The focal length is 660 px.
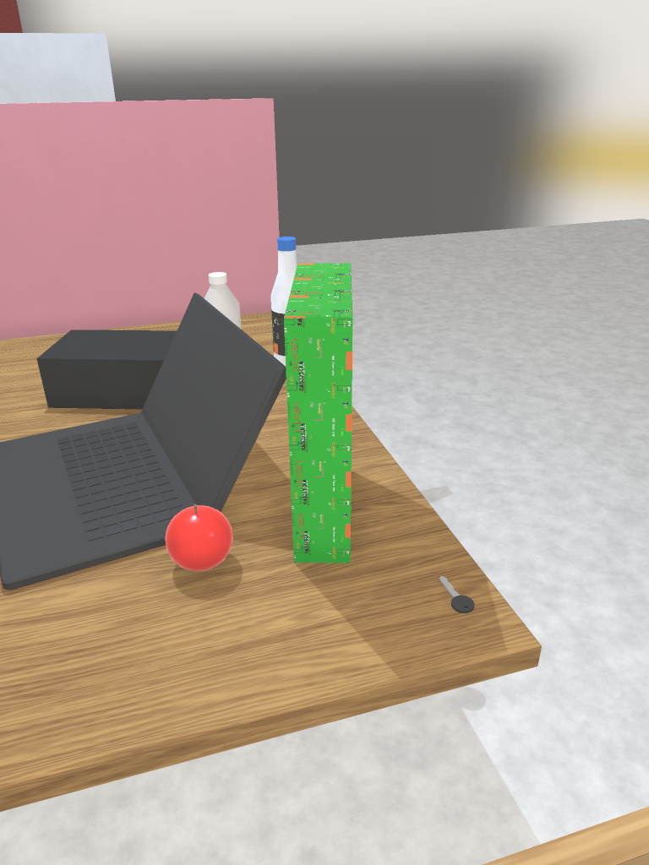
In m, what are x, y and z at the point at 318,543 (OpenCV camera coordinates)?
(-0.007, 0.117, 0.693)

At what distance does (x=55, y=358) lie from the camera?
1.01 meters

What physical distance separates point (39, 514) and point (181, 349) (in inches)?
12.05

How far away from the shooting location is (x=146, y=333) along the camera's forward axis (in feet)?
3.62

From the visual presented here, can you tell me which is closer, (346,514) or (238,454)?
(346,514)

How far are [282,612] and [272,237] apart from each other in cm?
96.1

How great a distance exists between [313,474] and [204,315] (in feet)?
1.19

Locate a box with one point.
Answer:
(320, 410)

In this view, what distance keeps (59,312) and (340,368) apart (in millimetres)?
944

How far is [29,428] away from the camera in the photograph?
98.7 cm

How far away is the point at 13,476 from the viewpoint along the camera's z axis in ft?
2.77

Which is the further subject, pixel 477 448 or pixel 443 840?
pixel 477 448

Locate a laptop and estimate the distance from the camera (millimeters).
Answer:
[138,457], 882 millimeters

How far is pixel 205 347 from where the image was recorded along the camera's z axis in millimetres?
880

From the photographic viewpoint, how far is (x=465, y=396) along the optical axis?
272.8cm

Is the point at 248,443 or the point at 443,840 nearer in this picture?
the point at 248,443

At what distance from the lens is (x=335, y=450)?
63.9cm

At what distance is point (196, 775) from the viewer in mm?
1252

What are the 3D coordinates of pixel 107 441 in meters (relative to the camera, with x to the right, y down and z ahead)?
(-0.304, 0.012, 0.923)
